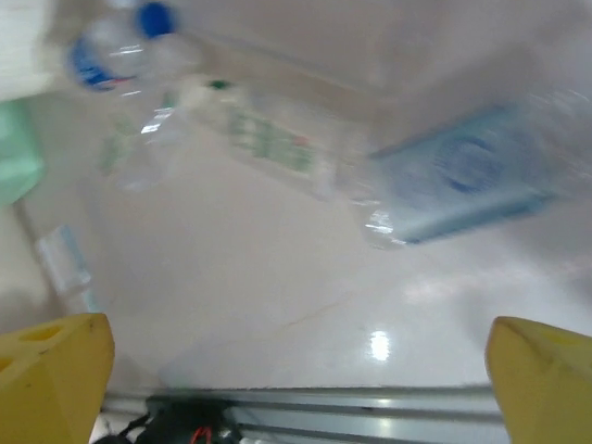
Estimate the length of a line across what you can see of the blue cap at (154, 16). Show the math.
Physical size ≈ 2.6 cm
Edge pixels: (150, 3), (160, 34)
Apparent size = √((160 − 150)² + (34 − 3)²) = 33 px
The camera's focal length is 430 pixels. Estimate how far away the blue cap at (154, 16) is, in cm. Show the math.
Distance from the camera = focal length × physical size / apparent size = 430 × 2.6 / 33 = 33.9 cm
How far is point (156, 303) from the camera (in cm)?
54.2
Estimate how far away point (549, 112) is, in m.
0.229
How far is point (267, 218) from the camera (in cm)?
38.0
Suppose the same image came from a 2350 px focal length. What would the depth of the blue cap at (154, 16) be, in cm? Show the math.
Distance from the camera = focal length × physical size / apparent size = 2350 × 2.6 / 33 = 185.2 cm
